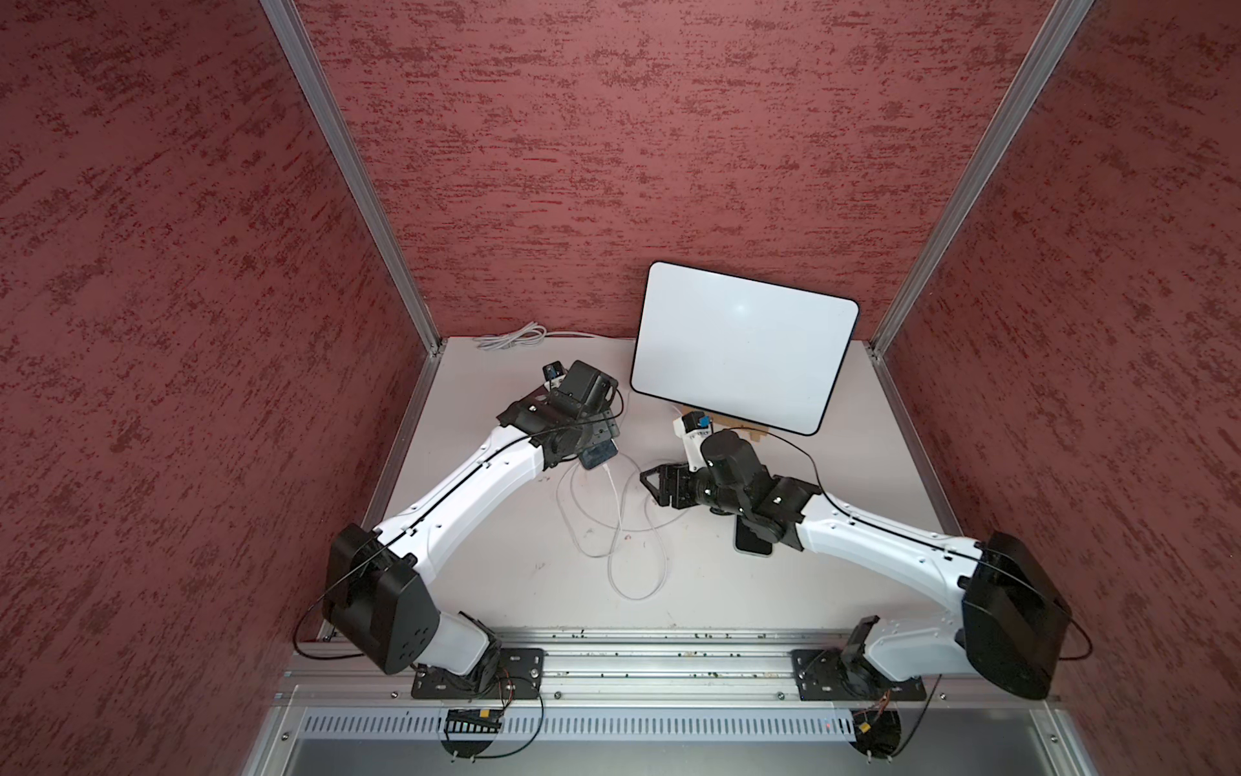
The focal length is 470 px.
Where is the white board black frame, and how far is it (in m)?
(753, 350), 0.918 m
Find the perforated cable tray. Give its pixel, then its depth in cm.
(406, 725), 70.9 cm
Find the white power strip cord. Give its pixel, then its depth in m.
(532, 330), 1.220 m
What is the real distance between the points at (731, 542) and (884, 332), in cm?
71.9
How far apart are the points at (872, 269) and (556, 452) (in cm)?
91.7
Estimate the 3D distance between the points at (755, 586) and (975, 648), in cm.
43.7
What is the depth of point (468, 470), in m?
0.496
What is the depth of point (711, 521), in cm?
92.0
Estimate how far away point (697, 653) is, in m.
0.783
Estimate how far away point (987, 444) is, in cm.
90.2
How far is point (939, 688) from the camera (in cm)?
72.5
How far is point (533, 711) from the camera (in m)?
0.716
